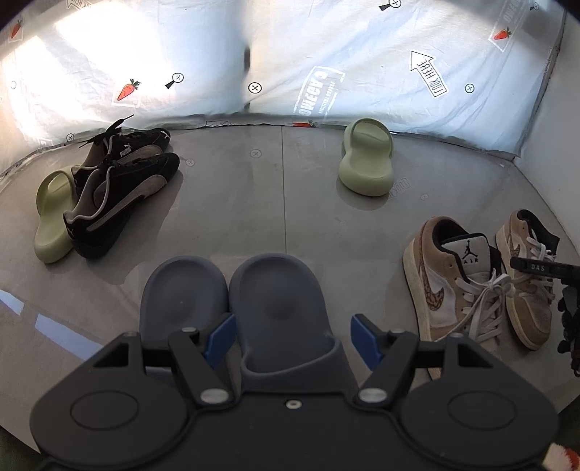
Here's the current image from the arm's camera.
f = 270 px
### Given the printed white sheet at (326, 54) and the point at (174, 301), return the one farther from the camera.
The printed white sheet at (326, 54)

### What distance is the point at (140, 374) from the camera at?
About 6.1 cm

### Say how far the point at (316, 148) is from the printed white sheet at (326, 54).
About 22.8 cm

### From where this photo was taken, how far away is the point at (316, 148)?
About 54.3 cm

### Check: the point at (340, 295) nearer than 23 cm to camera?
No

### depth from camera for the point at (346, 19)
About 41.1 cm

